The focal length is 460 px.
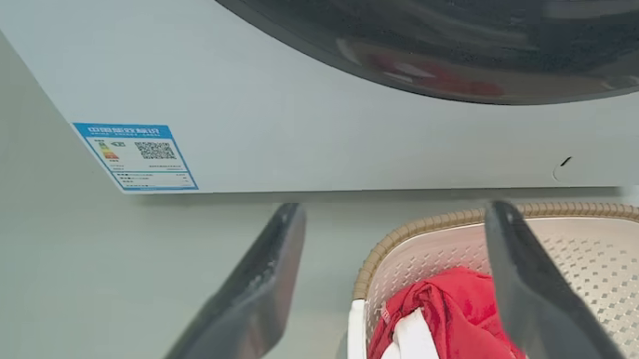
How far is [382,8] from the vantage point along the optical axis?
243 mm

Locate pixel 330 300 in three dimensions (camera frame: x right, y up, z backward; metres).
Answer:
(0.012, -0.119, -0.443)

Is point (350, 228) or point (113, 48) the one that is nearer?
point (113, 48)

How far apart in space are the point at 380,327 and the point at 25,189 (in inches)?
14.77

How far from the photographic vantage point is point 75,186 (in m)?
0.492

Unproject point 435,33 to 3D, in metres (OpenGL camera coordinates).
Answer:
(0.066, 0.082, -0.251)

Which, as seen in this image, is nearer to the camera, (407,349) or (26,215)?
(407,349)

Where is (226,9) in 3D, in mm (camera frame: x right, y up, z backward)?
(-52, 97, -275)

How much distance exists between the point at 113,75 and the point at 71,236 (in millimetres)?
206

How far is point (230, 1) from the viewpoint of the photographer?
24.7 cm

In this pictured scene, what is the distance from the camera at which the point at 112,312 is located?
0.429 m

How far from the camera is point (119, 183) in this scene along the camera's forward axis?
463 mm

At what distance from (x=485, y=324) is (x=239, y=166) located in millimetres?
253

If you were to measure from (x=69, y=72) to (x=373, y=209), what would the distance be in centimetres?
29.8

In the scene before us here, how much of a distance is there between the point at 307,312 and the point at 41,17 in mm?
305

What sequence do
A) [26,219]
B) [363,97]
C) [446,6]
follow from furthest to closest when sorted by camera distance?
1. [26,219]
2. [363,97]
3. [446,6]

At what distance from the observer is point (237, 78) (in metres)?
0.326

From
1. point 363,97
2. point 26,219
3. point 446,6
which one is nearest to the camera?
point 446,6

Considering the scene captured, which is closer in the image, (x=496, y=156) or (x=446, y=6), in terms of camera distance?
(x=446, y=6)

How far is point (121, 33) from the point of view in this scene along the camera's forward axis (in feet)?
0.973

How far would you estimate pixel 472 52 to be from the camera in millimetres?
258

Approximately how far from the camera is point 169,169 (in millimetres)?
435

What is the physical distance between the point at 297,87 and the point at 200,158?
0.131 meters
